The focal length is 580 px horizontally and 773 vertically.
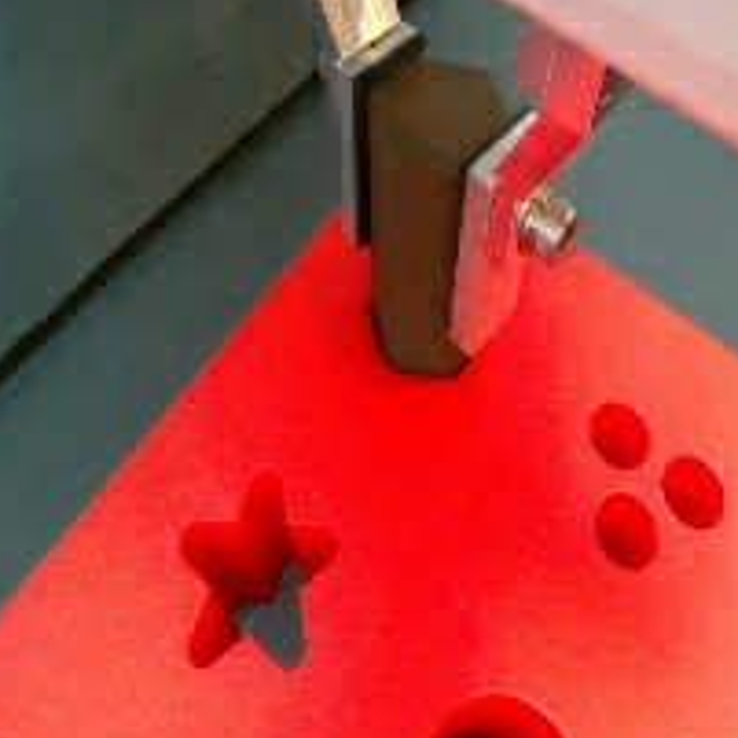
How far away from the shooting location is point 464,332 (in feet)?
0.43

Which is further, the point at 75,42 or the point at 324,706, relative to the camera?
the point at 75,42

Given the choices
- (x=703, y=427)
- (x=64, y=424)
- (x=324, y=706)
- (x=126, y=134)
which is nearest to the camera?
(x=324, y=706)

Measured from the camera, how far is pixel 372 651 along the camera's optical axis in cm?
12.6

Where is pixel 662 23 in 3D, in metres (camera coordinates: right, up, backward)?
(0.033, 0.030, -0.064)

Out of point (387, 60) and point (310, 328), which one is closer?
point (387, 60)

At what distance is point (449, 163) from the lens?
11.5cm

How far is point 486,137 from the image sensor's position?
0.12 meters

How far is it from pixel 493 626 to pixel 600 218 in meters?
0.17

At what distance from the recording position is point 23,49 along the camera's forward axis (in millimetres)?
217

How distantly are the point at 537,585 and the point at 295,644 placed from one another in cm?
7.7

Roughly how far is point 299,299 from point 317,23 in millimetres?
61

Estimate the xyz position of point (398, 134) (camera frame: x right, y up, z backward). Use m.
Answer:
(0.006, 0.037, -0.120)

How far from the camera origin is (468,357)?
0.15m

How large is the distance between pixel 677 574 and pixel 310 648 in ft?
0.28

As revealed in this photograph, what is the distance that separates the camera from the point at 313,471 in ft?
0.47

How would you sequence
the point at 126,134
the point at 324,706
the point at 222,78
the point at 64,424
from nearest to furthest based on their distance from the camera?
1. the point at 324,706
2. the point at 64,424
3. the point at 126,134
4. the point at 222,78

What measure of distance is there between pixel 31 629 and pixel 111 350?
0.11 meters

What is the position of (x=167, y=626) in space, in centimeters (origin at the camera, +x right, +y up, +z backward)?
(-4.6, -4.4, -13.3)

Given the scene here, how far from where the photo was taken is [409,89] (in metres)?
0.13

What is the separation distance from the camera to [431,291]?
0.440 feet

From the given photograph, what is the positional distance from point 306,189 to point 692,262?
167mm

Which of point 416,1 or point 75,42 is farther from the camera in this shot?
point 416,1
